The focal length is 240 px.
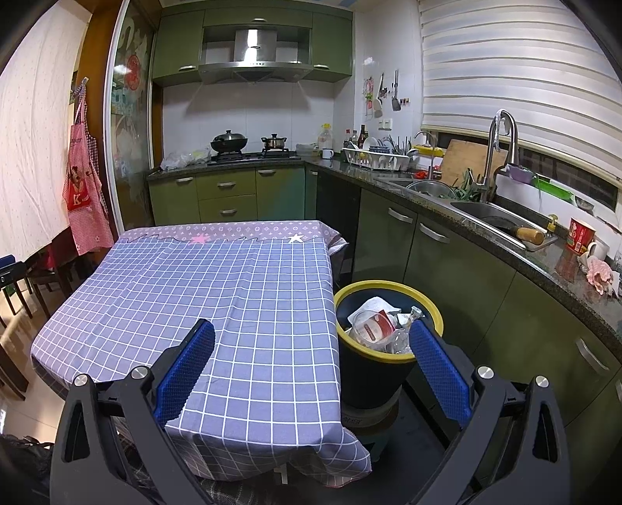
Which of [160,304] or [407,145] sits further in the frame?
[407,145]

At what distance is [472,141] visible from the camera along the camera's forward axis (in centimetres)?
102.1

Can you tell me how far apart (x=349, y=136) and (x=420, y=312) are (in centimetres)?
185.4

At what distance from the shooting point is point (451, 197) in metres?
0.958

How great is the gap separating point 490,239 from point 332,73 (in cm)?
200.6

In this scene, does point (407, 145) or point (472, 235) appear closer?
point (472, 235)

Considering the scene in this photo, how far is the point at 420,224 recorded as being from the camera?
0.732 meters

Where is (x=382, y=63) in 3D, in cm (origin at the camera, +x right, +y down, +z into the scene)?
(57.7, -153.6, 143.5)

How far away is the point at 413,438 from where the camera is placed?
68.8 centimetres

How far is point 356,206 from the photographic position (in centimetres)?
117.0

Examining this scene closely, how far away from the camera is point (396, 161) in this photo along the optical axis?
4.563ft

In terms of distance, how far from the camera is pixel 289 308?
385 millimetres

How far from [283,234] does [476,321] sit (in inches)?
23.64

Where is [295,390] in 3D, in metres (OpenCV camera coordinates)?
(-0.017, 0.162, 0.249)

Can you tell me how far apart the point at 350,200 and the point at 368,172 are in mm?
234

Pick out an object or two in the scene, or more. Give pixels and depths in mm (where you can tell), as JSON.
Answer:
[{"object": "small stool", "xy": [369, 424], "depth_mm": 496}, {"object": "yellow-rimmed bin", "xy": [388, 373], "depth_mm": 385}, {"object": "clear cup", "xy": [371, 329]}, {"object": "green cabinets", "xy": [467, 279], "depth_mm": 580}]

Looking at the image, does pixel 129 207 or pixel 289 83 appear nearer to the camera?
pixel 129 207

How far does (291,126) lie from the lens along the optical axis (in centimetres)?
214.5
